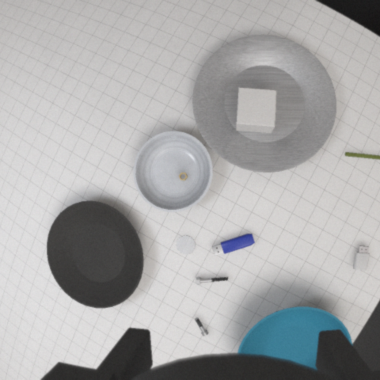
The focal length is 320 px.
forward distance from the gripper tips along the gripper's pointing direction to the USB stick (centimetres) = 27.2
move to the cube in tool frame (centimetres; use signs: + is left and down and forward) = -2.4, -16.2, 23.2
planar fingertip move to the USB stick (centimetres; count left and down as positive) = 0.2, -0.3
